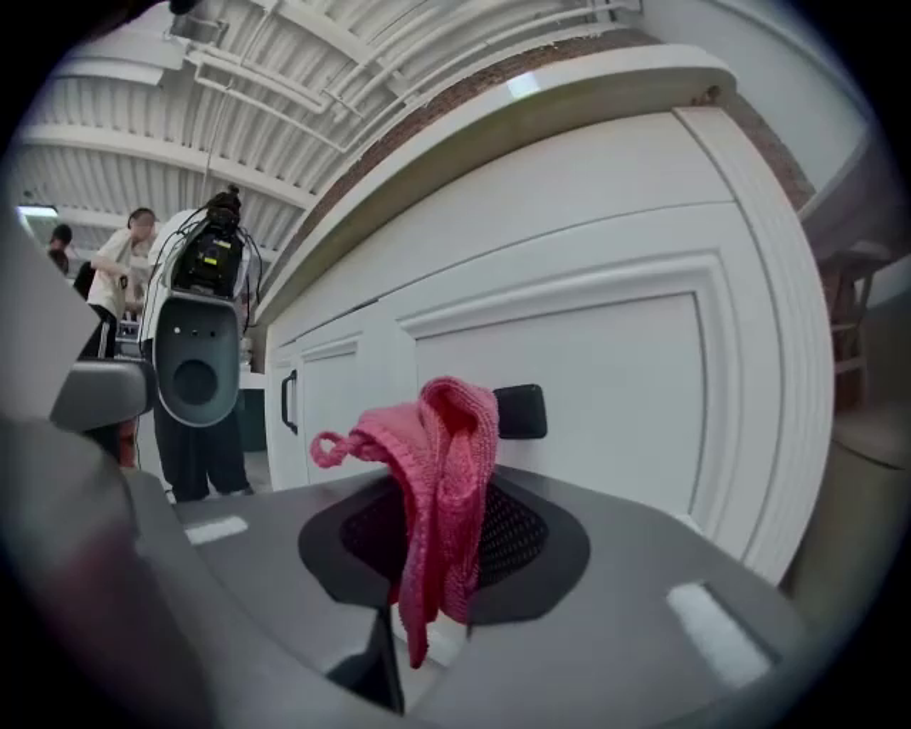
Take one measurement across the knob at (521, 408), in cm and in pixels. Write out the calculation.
True size ≈ 3.0 cm
Edges: (518, 386), (525, 439)
Size in the image = √((525 − 518)² + (439 − 386)²) = 53 px
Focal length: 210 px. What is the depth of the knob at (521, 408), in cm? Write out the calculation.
Distance = focal length × true size ÷ size in the image = 210 × 3.0 ÷ 53 = 11.9 cm
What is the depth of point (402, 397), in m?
0.187
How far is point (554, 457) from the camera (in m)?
0.116
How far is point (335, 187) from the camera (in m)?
1.615
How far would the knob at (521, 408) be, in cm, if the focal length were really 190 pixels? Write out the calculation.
Distance = focal length × true size ÷ size in the image = 190 × 3.0 ÷ 53 = 10.8 cm
